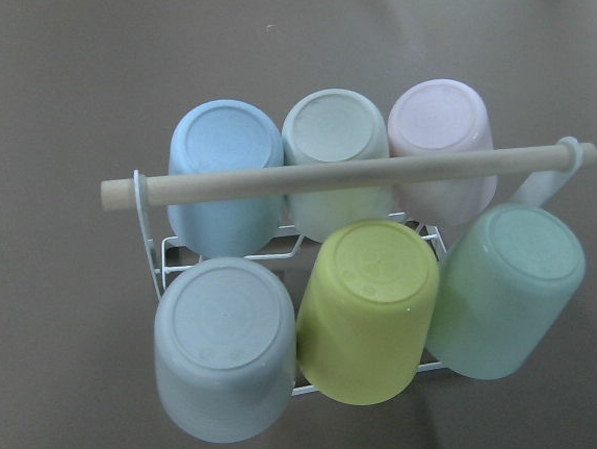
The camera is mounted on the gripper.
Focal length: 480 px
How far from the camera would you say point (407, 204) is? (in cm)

approx. 33cm

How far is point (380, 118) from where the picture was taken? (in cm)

approx. 27cm

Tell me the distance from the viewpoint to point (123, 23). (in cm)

approx. 52cm

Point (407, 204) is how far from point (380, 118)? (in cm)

approx. 9cm

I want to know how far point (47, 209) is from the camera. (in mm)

approx. 390mm

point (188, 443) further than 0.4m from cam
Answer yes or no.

no

